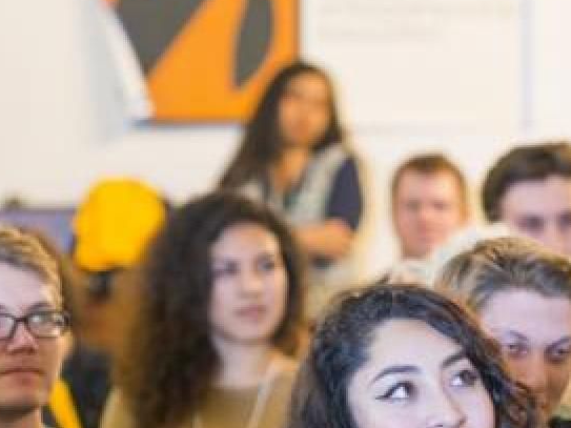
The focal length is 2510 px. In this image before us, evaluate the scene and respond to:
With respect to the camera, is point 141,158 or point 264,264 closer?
point 264,264

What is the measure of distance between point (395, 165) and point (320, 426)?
4.71 meters

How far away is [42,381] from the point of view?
136 inches

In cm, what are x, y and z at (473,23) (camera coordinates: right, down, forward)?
(56, -57, 754)

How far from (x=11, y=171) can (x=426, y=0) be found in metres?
1.35

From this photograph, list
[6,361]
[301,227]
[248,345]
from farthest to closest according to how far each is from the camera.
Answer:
1. [301,227]
2. [248,345]
3. [6,361]

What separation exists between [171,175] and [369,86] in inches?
25.8

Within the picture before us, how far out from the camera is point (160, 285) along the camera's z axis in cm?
453

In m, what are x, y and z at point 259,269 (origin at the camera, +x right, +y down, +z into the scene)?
(-0.05, 0.10, 4.53)

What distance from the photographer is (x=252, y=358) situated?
4483 millimetres

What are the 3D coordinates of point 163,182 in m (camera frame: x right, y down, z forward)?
(-0.37, -0.10, 7.61)

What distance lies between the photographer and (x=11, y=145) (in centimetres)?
763

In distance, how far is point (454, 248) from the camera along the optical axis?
13.3 ft

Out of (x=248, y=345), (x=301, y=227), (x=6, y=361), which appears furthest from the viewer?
(x=301, y=227)

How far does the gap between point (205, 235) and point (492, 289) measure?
107 cm

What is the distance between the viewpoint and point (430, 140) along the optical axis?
7.55m

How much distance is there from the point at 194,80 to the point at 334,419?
15.7 feet

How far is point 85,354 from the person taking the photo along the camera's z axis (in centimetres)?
525

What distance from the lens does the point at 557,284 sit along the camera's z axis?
142 inches

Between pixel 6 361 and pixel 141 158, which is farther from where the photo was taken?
pixel 141 158

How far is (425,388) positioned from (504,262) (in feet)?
2.57

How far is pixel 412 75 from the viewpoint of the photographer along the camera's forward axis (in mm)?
7522

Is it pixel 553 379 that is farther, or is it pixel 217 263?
pixel 217 263
